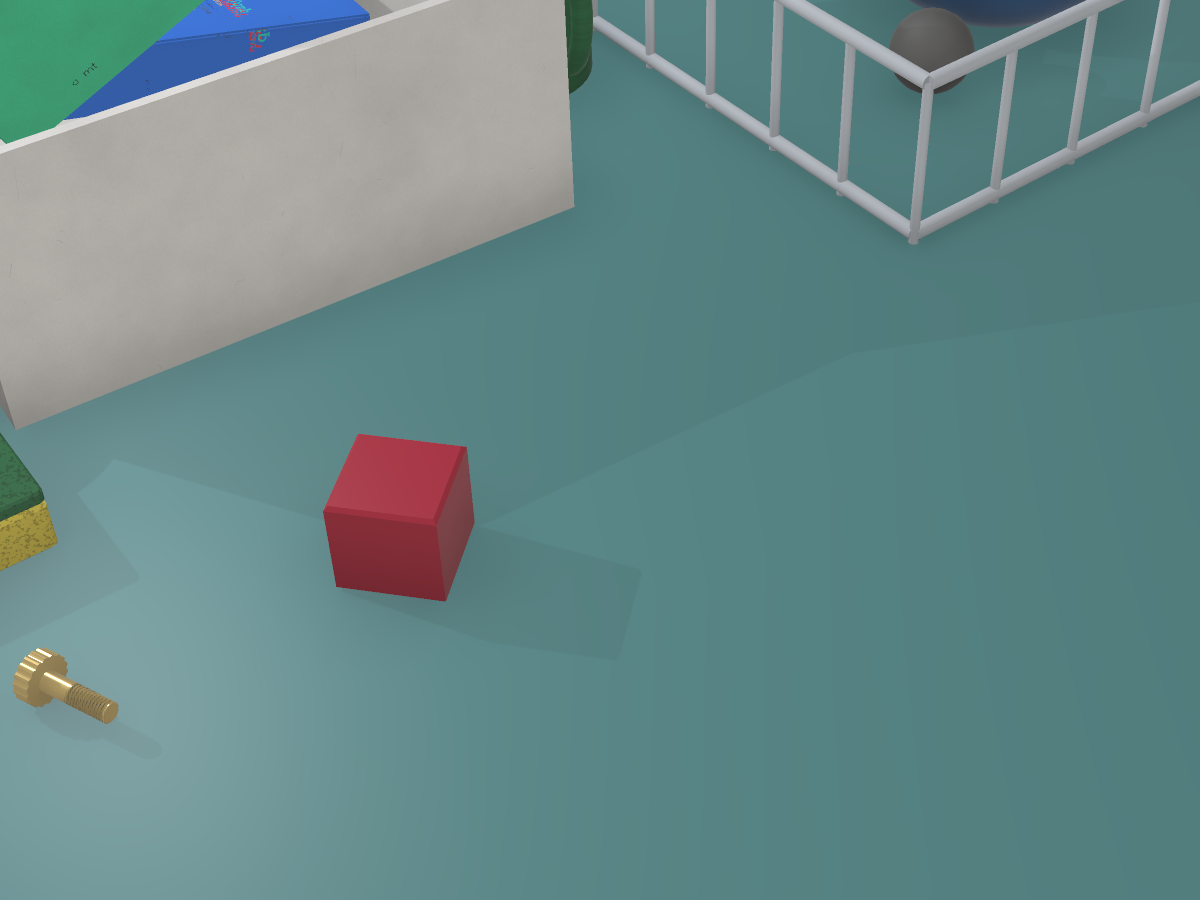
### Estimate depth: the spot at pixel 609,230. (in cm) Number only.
84.9

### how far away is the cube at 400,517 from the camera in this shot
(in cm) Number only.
66.3

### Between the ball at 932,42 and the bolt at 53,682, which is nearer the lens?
bolt

